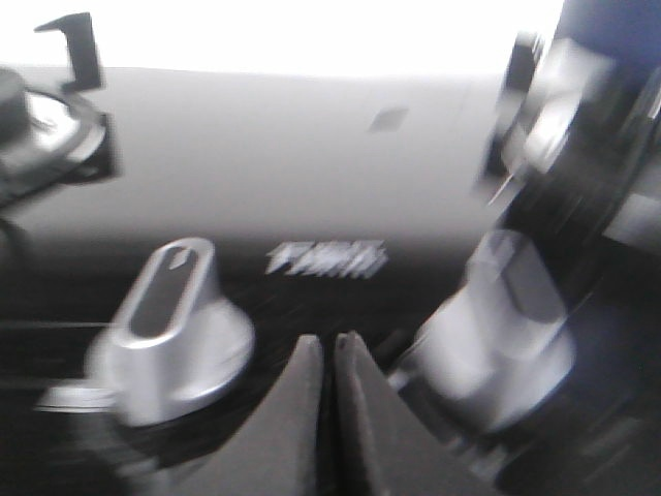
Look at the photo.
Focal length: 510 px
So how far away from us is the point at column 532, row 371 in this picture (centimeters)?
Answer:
14.3 cm
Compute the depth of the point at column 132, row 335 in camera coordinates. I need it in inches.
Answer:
4.9 in
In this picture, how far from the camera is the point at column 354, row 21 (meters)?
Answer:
0.542 m
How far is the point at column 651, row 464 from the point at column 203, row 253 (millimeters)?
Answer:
154 mm
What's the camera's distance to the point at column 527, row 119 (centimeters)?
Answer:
35.5 cm
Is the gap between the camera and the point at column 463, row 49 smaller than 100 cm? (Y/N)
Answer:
Y
